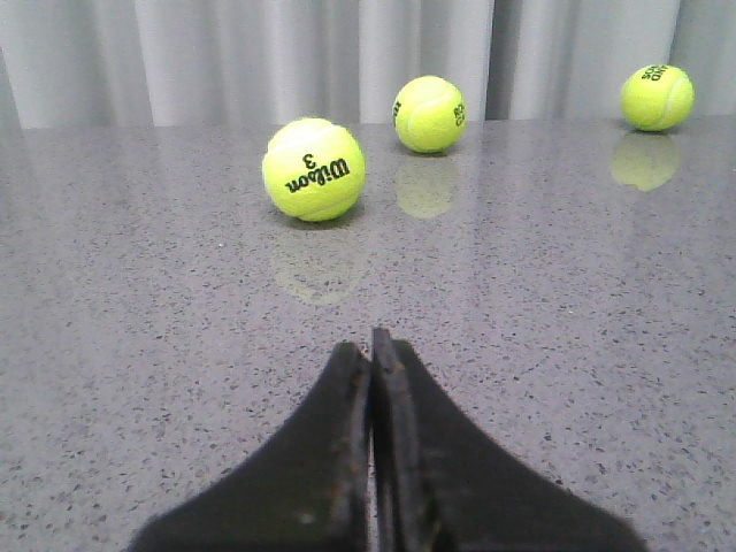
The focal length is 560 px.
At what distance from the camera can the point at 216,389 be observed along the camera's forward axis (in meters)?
0.235

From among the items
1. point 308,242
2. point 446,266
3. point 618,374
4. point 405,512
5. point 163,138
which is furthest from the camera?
point 163,138

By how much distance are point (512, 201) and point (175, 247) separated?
0.793ft

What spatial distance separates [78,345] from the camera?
0.266 metres

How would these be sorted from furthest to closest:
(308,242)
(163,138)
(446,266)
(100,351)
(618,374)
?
(163,138) → (308,242) → (446,266) → (100,351) → (618,374)

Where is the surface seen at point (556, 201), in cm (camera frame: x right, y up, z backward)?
(13.9, 3.6, -42.1)

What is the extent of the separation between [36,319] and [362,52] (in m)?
0.448

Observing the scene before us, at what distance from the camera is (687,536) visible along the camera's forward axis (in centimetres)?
17.1

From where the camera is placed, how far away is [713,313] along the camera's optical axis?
281 millimetres

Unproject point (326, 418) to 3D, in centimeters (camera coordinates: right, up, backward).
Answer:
(-0.6, -2.5, -8.5)

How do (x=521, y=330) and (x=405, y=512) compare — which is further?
(x=521, y=330)

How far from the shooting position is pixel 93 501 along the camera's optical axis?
0.186 meters

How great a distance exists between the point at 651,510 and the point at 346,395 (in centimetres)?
14.0

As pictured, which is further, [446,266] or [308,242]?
[308,242]

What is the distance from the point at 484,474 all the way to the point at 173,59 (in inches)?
25.27

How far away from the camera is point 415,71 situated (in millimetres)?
648

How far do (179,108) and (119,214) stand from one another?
0.269m

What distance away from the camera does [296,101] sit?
2.089ft

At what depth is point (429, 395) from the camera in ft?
0.300

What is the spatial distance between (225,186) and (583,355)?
318 mm

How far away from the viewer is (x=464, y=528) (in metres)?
0.058

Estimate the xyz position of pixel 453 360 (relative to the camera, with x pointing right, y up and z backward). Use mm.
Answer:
(37, -49, -249)

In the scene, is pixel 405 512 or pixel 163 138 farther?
pixel 163 138
